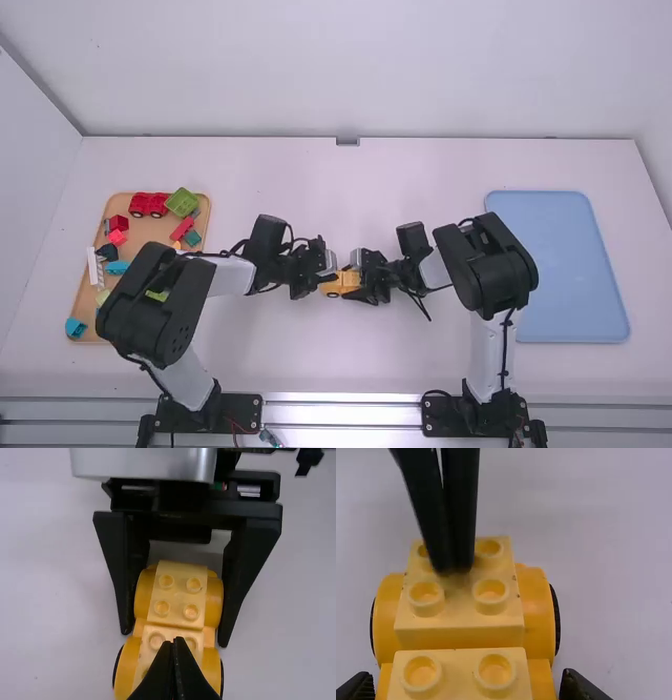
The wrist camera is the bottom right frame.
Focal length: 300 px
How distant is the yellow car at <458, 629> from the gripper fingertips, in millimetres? 34 millimetres
